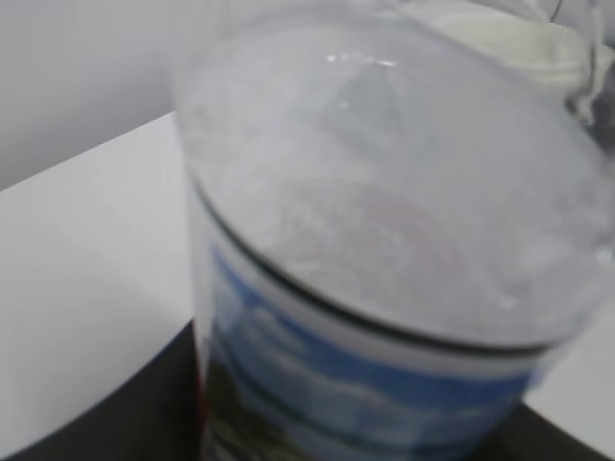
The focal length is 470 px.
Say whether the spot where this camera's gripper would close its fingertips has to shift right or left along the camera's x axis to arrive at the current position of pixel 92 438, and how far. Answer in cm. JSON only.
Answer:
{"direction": "left", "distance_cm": 3.4}

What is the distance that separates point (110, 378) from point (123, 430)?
0.490ft

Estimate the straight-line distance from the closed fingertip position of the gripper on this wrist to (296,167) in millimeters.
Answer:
160

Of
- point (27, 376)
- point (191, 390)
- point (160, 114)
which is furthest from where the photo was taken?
point (160, 114)

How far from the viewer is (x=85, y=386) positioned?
0.201m

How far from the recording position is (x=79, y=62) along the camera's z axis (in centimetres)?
31.6

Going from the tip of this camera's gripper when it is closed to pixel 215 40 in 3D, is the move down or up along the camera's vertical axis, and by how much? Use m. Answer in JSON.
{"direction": "up", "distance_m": 0.161}

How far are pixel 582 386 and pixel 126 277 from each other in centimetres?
22.7

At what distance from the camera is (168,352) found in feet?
0.316

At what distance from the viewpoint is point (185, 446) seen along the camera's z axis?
3.60 inches

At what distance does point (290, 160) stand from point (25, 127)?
0.580 ft

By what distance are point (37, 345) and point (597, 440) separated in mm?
244

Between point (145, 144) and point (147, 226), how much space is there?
8.9 centimetres

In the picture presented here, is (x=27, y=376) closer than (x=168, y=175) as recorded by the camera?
Yes

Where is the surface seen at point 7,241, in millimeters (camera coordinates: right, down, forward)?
(-164, 15, 260)

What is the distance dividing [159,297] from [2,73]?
165 millimetres

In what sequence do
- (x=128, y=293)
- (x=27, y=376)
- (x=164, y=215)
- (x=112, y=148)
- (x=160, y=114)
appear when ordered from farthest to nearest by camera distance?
1. (x=160, y=114)
2. (x=112, y=148)
3. (x=164, y=215)
4. (x=128, y=293)
5. (x=27, y=376)

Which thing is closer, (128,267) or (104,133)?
(128,267)

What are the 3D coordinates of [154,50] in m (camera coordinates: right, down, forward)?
(-0.116, -0.125, 0.362)

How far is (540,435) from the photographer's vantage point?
7.3 centimetres

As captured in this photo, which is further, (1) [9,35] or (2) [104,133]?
(2) [104,133]

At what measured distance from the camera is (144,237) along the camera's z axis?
27.0 cm

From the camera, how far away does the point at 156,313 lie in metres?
0.231

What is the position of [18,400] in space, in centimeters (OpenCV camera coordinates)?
(-11.7, 7.6, 19.4)

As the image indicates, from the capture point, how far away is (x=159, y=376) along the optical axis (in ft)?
0.287

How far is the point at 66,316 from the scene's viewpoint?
0.227 meters

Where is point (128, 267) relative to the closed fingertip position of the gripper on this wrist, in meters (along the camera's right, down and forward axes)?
(-0.098, -0.007, 0.133)
